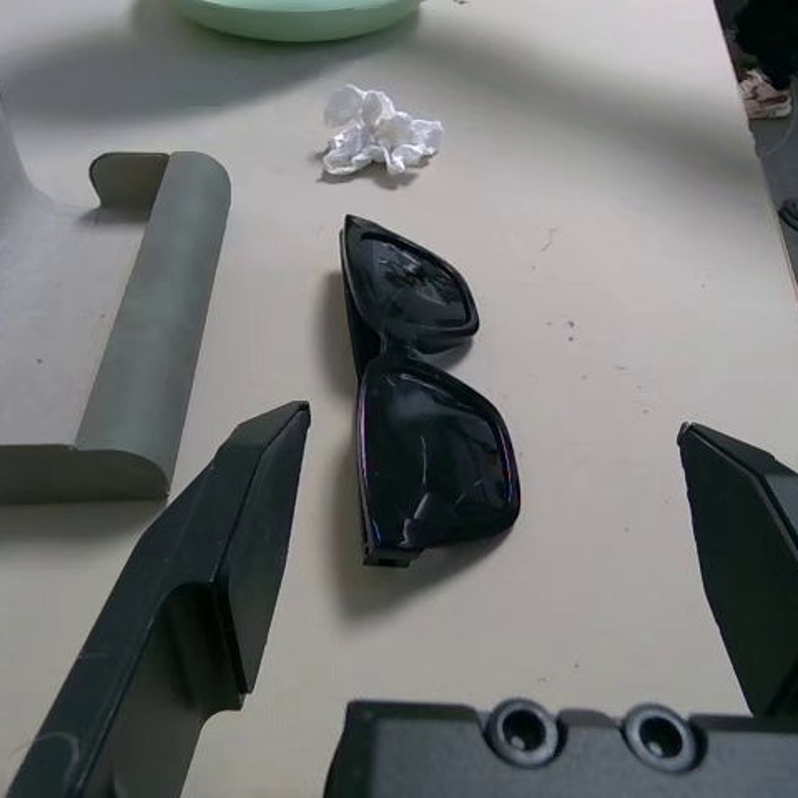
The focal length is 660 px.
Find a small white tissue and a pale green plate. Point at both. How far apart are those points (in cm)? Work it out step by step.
Small white tissue: at (379, 133), depth ~ 32.9 cm
Pale green plate: at (288, 25), depth ~ 38.5 cm
Gap across the image ~ 10.6 cm
Depth gap = 38.5 - 32.9 = 5.6 cm
Straight-line distance = sqrt(gap across the image**2 + depth gap**2) = sqrt(10.6**2 + 5.6**2) = 12.0 cm
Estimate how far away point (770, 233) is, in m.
0.301
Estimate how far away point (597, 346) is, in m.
0.248
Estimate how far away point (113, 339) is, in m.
0.199
